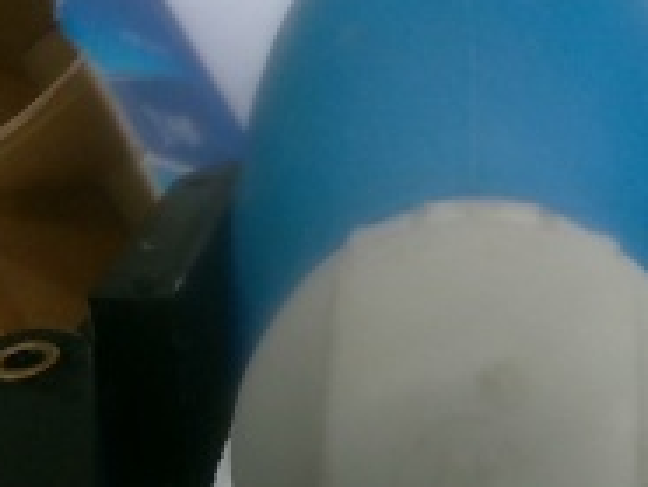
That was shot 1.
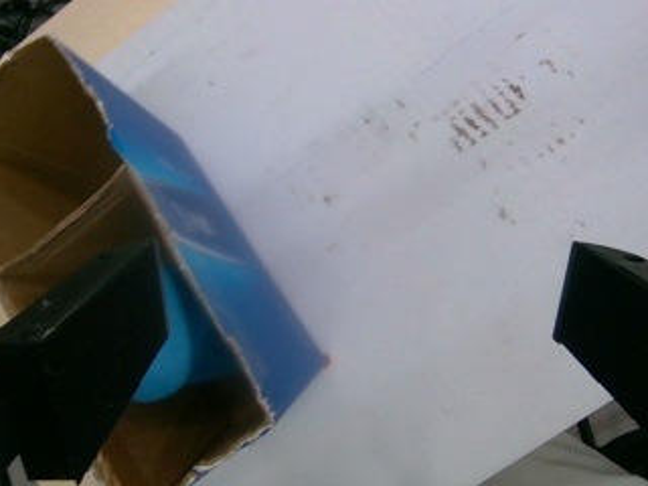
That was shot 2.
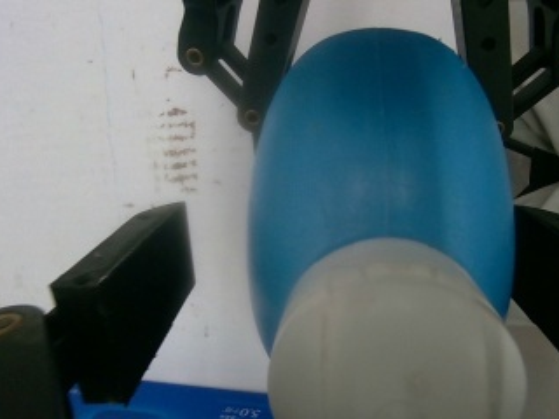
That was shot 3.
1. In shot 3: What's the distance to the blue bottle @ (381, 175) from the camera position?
The range from the camera to the blue bottle @ (381, 175) is 70 mm.
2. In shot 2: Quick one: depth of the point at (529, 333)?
Measured from the camera, the point at (529, 333) is 348 mm away.
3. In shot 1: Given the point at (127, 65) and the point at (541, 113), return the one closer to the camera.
Of the point at (127, 65) and the point at (541, 113), the lower depth value goes to the point at (541, 113).
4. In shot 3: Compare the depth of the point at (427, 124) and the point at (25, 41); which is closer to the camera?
The point at (427, 124) and the point at (25, 41) differ in depth, and the closer of them is the point at (427, 124).
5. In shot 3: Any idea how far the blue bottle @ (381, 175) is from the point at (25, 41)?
The blue bottle @ (381, 175) and the point at (25, 41) sit about 385 mm from each other.
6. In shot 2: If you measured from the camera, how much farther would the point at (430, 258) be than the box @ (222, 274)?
The depth offset of the point at (430, 258) relative to the box @ (222, 274) is 103 mm.
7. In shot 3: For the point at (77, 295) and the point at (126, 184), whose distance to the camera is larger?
Comparing the point at (126, 184) and the point at (77, 295), the more distant object is the point at (126, 184).
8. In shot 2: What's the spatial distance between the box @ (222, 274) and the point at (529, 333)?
A straight line from the box @ (222, 274) to the point at (529, 333) would be 245 mm long.
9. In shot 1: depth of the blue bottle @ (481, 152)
The photo places the blue bottle @ (481, 152) at a depth of 69 mm.
